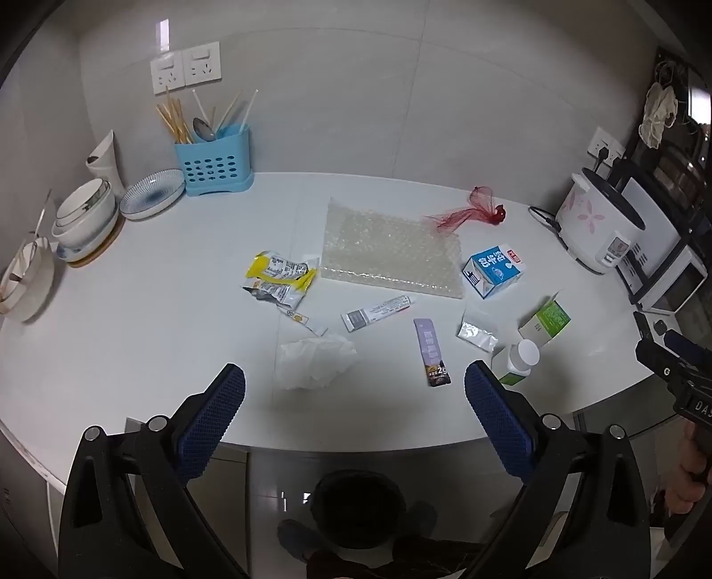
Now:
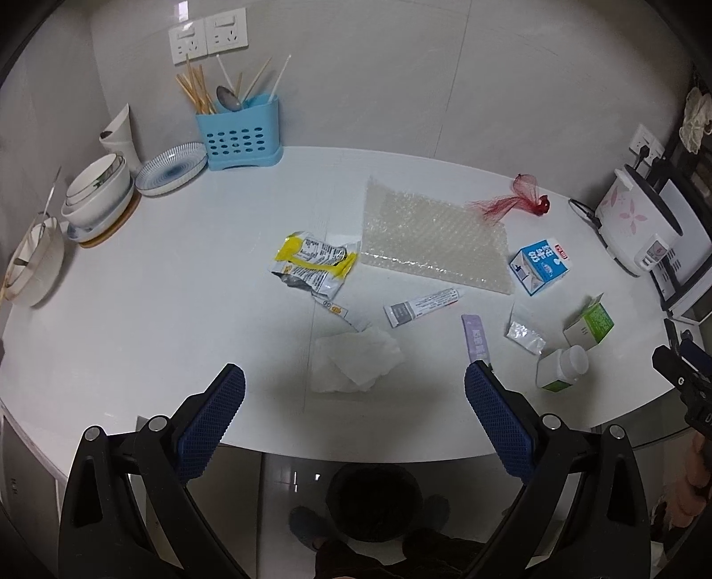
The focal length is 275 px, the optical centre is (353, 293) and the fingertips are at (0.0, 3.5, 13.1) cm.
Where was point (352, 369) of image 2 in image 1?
[313, 369]
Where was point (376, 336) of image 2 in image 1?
[334, 339]
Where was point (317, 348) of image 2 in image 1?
[283, 351]
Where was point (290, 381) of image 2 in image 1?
[260, 381]
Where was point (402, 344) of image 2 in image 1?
[358, 346]
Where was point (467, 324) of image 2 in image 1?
[419, 327]
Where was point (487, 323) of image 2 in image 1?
[439, 325]
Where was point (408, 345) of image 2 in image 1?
[363, 346]
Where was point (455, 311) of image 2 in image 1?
[408, 315]
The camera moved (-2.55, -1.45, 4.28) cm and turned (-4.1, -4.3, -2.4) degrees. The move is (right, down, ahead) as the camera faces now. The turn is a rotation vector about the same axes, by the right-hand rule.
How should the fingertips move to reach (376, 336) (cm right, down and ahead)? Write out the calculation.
In image 1: (334, 339)
Lens distortion: small
Corrected for the turn = (334, 339) rotated by (4.1, 4.3, 2.4) degrees = (353, 318)
Shift in x = 353 - 376 = -23 px
Pixels from centre = 353 - 353 = 0 px
Depth = (focal length * move right - pixels from centre * move ahead) / shift = (275 * (-2.55) - 0 * 4.28) / (-23) = (-701.25 - 0) / (-23) = -701.25 / (-23) = 30.5 cm
Right of the camera = (x - centre x) * depth / focal length = (376 - 353) * 30.5 / 275 = 2.6 cm
Down from the camera = (y - centre y) * depth / focal length = (336 - 293) * 30.5 / 275 = 4.8 cm
From the fingertips = (right, down, depth) - fingertips = (2.6, 4.8, 30.5) - (0.0, 3.5, 13.1) = (2.6, 1.3, 17.4) cm
Between the fingers? no
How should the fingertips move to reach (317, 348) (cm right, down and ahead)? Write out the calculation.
In image 1: (283, 351)
Lens distortion: too large to triangulate
Depth by eye ~ 29.4 cm
Right of the camera = (x - centre x) * depth / focal length = (317 - 353) * 29.4 / 275 = -3.8 cm
Down from the camera = (y - centre y) * depth / focal length = (348 - 293) * 29.4 / 275 = 5.9 cm
From the fingertips = (right, down, depth) - fingertips = (-3.8, 5.9, 29.4) - (0.0, 3.5, 13.1) = (-3.8, 2.4, 16.3) cm
Between the fingers? no
